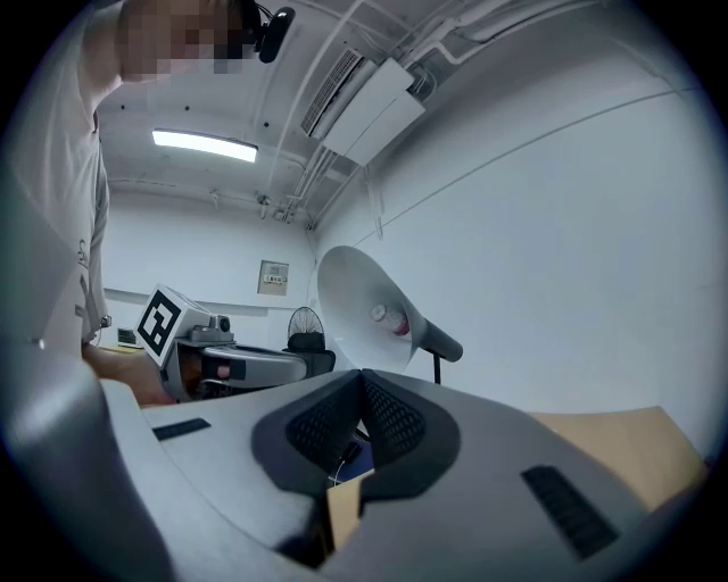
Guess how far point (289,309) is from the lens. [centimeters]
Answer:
about 263.2 cm
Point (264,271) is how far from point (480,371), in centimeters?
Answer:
about 288.4 cm
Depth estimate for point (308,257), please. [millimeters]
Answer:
about 2983 mm
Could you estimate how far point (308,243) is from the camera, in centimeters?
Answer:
about 301.8 cm
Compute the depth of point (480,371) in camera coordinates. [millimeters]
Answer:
about 744 mm
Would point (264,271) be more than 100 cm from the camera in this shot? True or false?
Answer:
true
